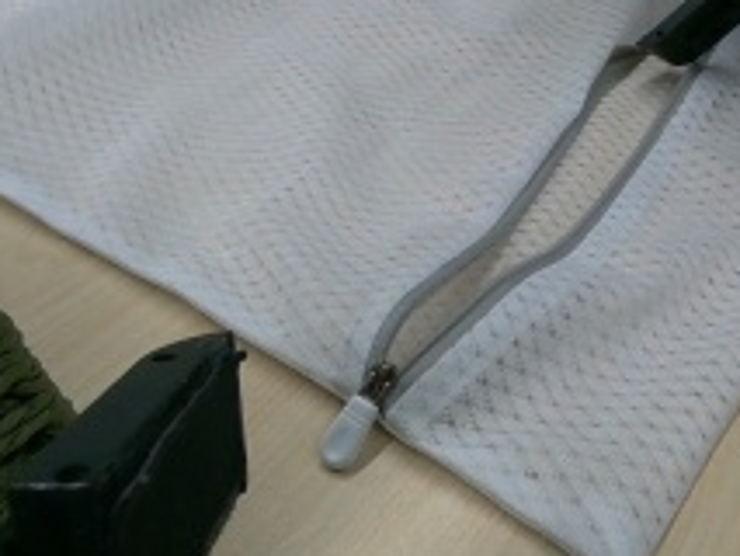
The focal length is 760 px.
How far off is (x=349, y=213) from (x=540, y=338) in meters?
0.085

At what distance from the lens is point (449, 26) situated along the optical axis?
36.7 cm

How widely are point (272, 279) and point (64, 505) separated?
0.595 feet

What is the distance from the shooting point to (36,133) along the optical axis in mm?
309

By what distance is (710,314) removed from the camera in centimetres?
22.9

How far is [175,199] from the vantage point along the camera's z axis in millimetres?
281

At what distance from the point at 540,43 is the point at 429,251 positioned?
15.2 cm

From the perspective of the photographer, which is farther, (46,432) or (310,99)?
(310,99)

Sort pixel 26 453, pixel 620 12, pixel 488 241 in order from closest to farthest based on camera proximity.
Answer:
pixel 26 453 → pixel 488 241 → pixel 620 12

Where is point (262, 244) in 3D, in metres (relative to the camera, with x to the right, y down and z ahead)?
(-0.035, -0.011, 0.260)

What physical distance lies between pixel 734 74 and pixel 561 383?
20.1 centimetres

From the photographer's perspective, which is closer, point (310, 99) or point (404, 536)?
point (404, 536)

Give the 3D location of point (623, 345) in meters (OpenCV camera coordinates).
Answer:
(0.077, 0.021, 0.222)

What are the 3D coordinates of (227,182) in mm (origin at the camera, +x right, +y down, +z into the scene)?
(-51, -35, 287)

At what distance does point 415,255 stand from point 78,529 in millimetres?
193

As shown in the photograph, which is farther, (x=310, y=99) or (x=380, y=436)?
(x=310, y=99)

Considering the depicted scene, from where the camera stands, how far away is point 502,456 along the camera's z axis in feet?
0.642

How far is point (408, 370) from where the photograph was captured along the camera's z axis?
216 millimetres

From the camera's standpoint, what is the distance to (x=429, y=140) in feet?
0.991

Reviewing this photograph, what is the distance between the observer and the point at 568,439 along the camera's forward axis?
19.9 cm

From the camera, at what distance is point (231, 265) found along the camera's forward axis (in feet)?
0.832

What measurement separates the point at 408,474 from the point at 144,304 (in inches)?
4.11

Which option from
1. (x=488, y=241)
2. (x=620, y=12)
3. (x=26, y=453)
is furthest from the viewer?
(x=620, y=12)
